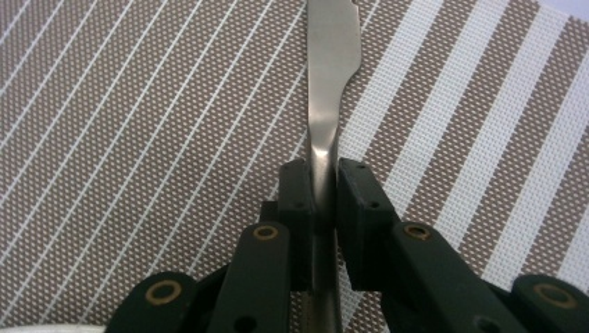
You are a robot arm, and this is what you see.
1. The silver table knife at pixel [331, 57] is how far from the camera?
The silver table knife at pixel [331, 57] sits about 9.7 cm away.
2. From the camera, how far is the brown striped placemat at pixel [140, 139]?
I'd estimate 11.6 cm.
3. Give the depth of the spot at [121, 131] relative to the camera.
That's 11.6 cm.
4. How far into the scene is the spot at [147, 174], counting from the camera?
Roughly 11.4 cm.
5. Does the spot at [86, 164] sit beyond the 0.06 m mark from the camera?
yep
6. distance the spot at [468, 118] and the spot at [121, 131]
That's roughly 13.3 cm.
